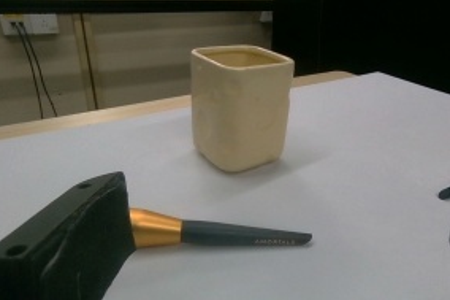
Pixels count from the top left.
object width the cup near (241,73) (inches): 3.8
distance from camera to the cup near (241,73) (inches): 11.5
